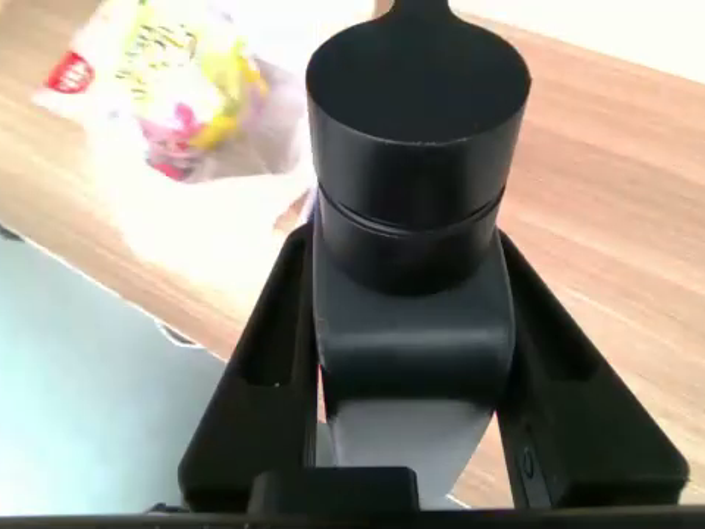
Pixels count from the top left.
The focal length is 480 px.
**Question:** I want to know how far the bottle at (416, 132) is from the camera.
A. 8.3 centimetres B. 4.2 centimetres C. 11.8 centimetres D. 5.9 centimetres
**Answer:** D.

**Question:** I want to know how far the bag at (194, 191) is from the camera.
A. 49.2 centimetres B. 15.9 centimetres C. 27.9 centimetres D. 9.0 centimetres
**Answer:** A.

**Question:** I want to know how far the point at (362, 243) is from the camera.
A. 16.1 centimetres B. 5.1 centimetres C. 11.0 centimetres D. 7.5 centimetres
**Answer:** D.

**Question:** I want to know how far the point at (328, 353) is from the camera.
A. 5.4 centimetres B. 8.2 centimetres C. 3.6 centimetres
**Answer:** B.

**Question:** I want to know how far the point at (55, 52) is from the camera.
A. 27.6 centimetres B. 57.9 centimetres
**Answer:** B.

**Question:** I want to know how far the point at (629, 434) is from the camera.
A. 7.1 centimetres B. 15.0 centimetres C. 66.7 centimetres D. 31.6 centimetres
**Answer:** A.

